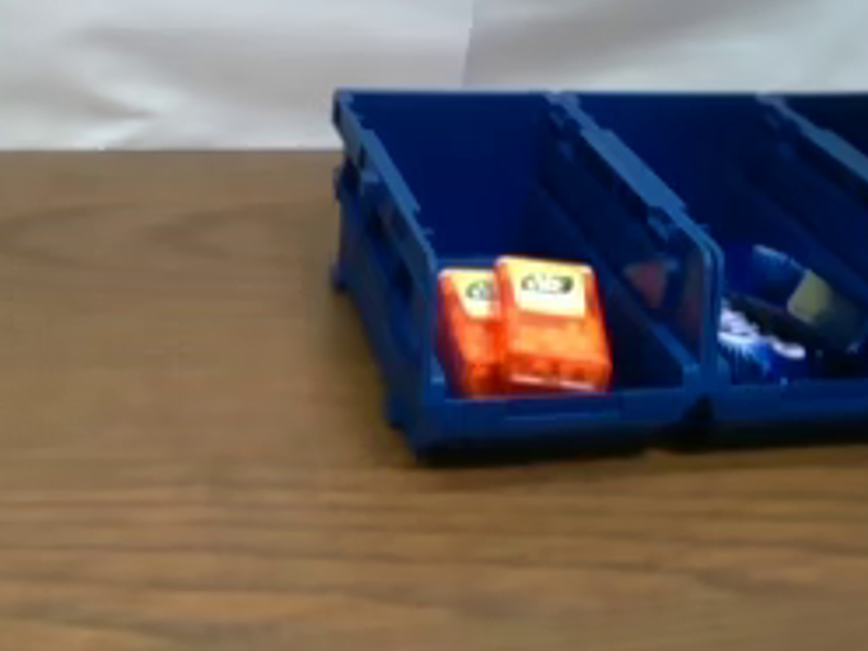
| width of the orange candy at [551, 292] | 3.5 cm |
